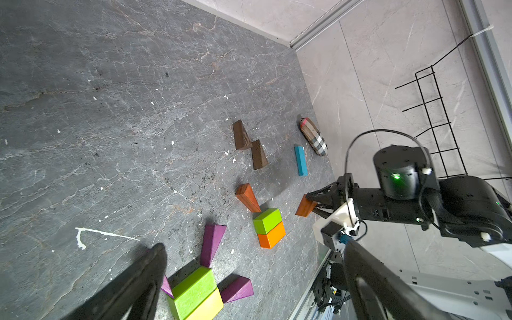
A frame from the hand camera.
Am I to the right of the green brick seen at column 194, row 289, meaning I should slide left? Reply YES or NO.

YES

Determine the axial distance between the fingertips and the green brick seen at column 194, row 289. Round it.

0.08 m

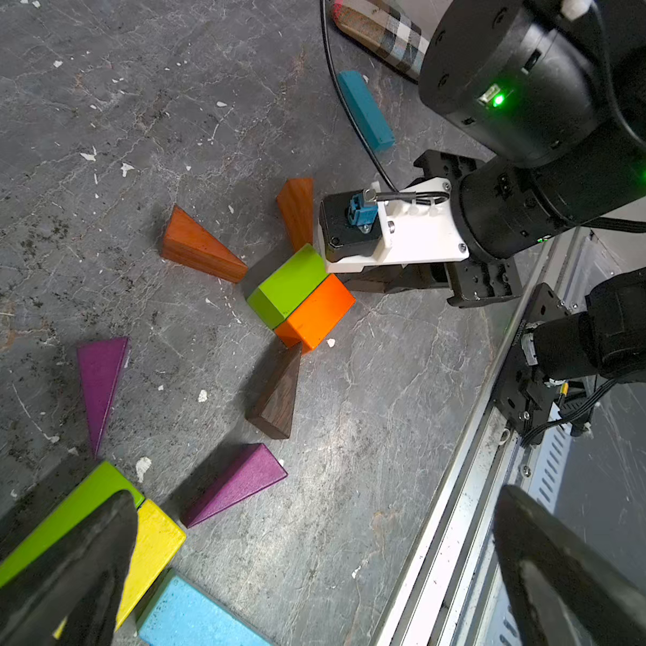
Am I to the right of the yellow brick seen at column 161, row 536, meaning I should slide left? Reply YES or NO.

YES

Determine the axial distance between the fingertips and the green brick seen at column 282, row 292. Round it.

0.18 m

